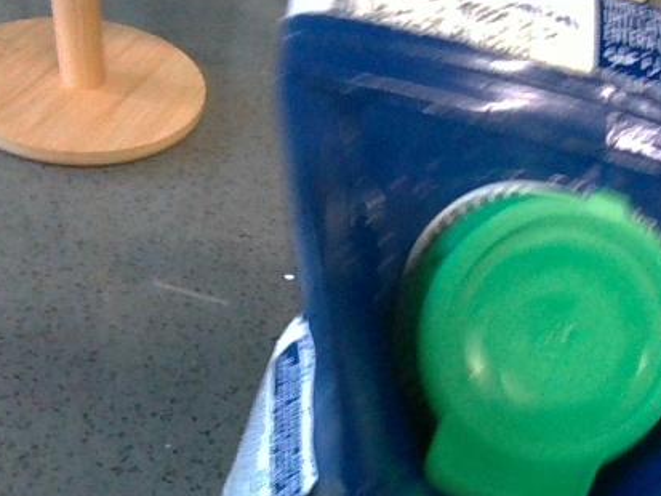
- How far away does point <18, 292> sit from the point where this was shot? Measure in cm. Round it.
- around 26 centimetres
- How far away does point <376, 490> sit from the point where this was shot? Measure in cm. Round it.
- around 7 centimetres
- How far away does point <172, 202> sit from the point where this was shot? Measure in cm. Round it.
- around 32 centimetres
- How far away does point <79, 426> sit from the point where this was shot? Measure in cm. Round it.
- around 23 centimetres
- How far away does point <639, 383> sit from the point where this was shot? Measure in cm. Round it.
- around 6 centimetres
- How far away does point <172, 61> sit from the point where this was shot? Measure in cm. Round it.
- around 38 centimetres
